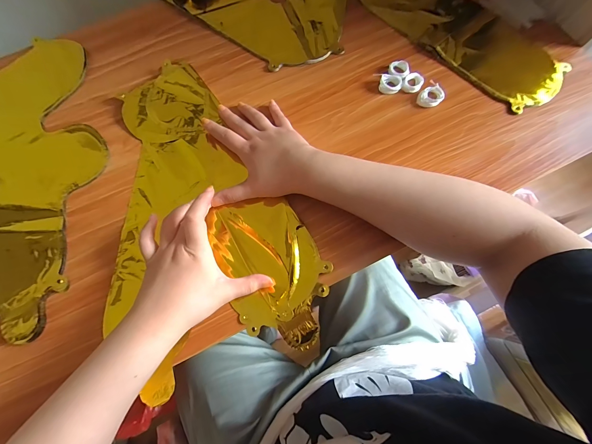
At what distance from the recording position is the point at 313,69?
0.41 meters

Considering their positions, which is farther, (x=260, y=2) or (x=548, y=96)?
(x=260, y=2)

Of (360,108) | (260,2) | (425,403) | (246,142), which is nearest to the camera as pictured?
(425,403)

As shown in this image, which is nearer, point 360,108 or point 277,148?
point 277,148

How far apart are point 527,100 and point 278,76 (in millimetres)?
356

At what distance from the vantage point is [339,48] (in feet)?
1.37

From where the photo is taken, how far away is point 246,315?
315 mm

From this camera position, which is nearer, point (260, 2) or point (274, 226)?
point (274, 226)

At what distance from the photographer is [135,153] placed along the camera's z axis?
387 mm

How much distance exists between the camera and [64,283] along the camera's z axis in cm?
33.0

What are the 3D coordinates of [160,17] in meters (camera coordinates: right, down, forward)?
(-0.227, -0.343, 0.454)

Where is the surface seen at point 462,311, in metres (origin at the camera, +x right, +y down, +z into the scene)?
(0.373, 0.201, 0.605)

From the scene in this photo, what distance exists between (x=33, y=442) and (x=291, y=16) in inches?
23.13

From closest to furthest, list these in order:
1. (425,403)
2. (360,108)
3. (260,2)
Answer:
1. (425,403)
2. (360,108)
3. (260,2)

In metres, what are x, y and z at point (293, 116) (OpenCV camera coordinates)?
(-0.003, -0.150, 0.386)

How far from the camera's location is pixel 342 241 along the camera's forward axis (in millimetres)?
325

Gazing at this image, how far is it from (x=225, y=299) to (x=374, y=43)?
42.9cm

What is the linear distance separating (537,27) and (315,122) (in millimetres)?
374

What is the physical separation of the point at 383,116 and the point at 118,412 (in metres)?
0.45

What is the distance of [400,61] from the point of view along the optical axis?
0.40m

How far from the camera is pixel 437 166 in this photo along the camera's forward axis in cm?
36.0

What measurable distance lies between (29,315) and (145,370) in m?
0.19

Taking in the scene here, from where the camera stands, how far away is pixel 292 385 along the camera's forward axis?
46.0cm
